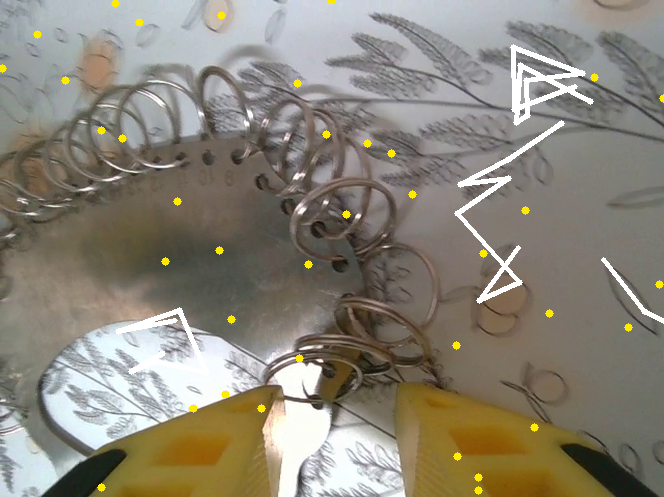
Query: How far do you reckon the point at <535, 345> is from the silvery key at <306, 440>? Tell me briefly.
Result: approx 6.2 centimetres
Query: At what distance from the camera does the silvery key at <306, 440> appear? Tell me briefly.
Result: Around 10.6 centimetres.
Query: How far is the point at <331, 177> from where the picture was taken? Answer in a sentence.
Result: I'd estimate 9.6 centimetres.
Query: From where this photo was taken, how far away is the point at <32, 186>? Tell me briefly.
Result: Somewhere near 14.6 centimetres.
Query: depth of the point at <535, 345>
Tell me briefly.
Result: About 8.1 centimetres from the camera.
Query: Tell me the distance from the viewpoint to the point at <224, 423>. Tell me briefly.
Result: Close to 7.2 centimetres.
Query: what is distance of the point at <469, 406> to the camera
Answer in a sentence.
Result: The point at <469, 406> sits about 7.7 centimetres away.
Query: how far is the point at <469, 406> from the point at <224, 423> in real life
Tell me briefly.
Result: Roughly 4.6 centimetres in a straight line.
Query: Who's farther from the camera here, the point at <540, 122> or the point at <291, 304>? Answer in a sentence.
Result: The point at <291, 304> is deeper.
